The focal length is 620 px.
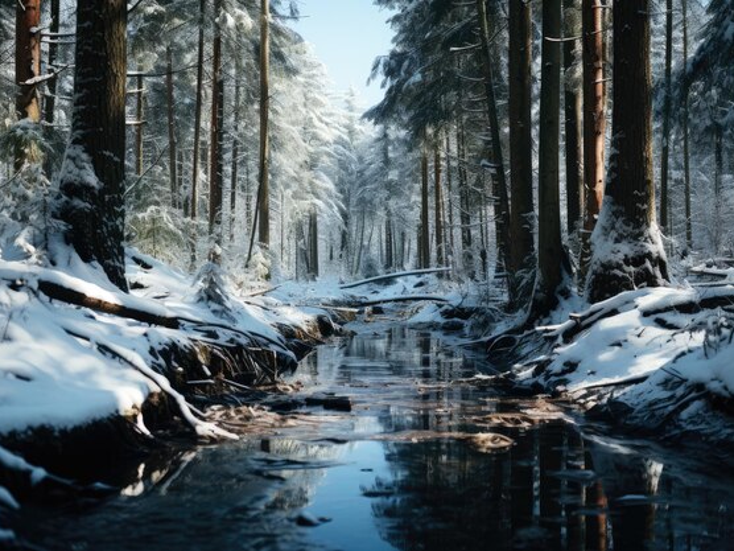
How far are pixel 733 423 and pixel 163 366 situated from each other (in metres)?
4.90

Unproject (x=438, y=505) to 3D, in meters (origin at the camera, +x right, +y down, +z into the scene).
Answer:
(0.40, 1.29, 3.48)

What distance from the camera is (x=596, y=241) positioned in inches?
329

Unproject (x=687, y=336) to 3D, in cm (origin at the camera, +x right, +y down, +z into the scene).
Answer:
(349, 66, 670)

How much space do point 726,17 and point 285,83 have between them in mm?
18044

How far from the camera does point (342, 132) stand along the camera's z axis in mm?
51687

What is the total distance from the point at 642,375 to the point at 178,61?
21.7m

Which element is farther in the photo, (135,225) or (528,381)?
(135,225)

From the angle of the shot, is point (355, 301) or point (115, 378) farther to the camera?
point (355, 301)

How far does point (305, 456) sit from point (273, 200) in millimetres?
29787

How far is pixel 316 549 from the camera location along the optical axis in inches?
111

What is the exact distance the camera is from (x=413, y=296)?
19.6 meters

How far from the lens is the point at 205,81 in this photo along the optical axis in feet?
75.0

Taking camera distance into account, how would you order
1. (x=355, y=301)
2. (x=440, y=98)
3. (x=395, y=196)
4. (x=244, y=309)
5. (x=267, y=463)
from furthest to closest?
(x=395, y=196), (x=355, y=301), (x=440, y=98), (x=244, y=309), (x=267, y=463)

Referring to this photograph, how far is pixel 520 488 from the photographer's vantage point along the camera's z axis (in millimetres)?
3747

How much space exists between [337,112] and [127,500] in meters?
51.7

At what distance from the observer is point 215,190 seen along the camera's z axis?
701 inches

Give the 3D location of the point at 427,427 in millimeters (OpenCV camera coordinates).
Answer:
(540, 1361, 5567)

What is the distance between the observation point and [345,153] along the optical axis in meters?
52.0

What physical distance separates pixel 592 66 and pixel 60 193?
8.66 metres

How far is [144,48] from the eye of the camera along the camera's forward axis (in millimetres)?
18755

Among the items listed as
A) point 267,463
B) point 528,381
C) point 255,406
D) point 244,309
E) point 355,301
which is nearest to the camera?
point 267,463

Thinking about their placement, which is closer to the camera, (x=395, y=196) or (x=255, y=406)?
(x=255, y=406)
